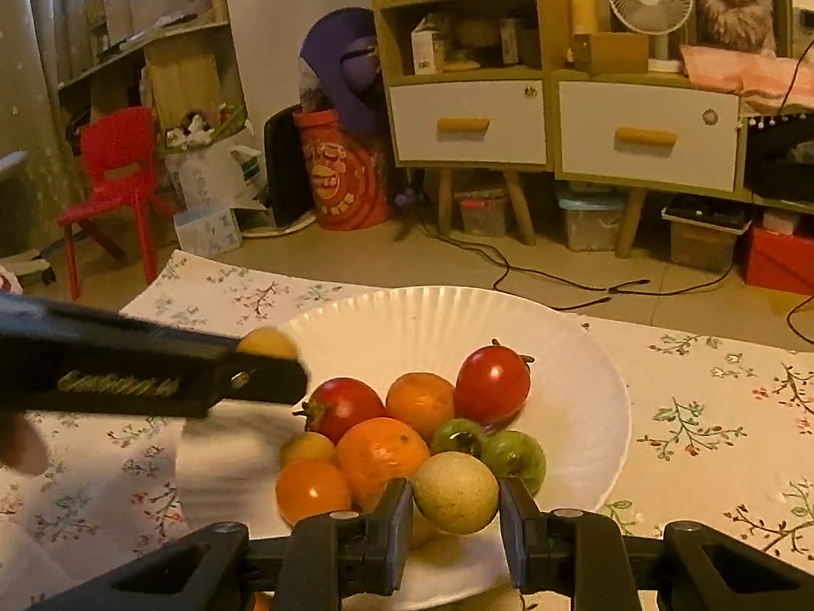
Left/right direction to push the green fruit located at (x=513, y=453) to the white plate located at (x=384, y=335): left.
Looking at the image, the orange fruit located at (x=380, y=450) is positioned relative to the white plate located at (x=384, y=335) in this vertical direction: down.
Carrying the orange fruit located at (x=380, y=450) to the green fruit located at (x=513, y=453) means a horizontal move to the right in the frame.
In this shot, the vertical image direction of the white plate located at (x=384, y=335) with respect to the pale yellow fruit located at (x=457, y=489) is up.
Looking at the image, the white plate located at (x=384, y=335) is positioned relative to the green fruit located at (x=513, y=453) in this vertical direction: up.
toward the pale yellow fruit located at (x=457, y=489), the camera-relative depth direction for the green fruit located at (x=513, y=453): closer
the depth move for the pale yellow fruit located at (x=457, y=489) to reach the white plate located at (x=384, y=335), relative to the camera, is farther
